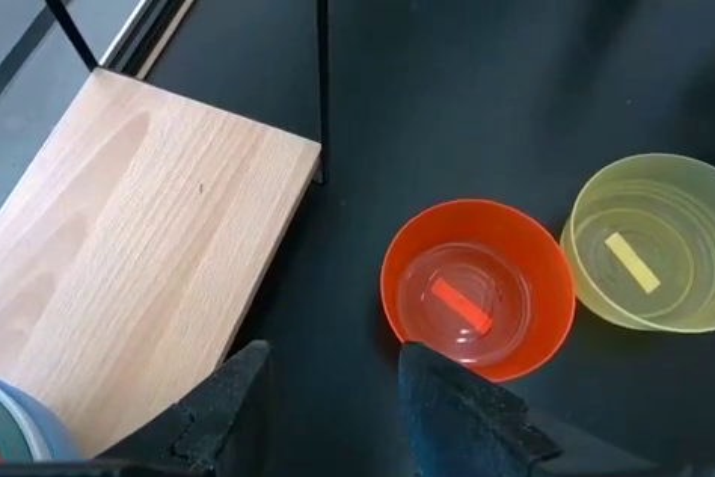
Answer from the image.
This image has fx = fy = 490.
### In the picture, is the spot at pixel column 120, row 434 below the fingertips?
Yes

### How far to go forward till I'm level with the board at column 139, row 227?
0.233 m

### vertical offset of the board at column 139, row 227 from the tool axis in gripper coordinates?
0.028 m down

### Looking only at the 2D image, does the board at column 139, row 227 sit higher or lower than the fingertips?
Higher

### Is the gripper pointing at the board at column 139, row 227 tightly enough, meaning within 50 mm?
No

